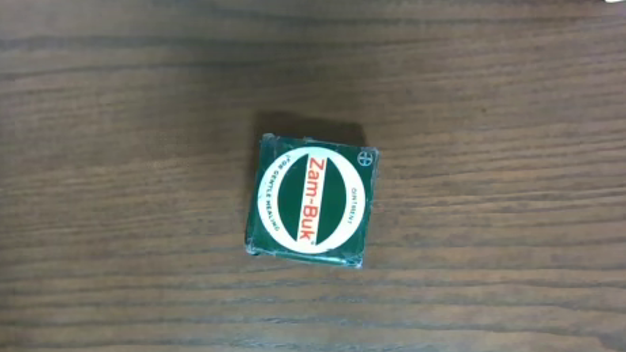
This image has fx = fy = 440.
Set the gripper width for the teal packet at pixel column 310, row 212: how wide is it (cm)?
6.1cm.
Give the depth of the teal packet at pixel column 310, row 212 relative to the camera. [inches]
9.1in.
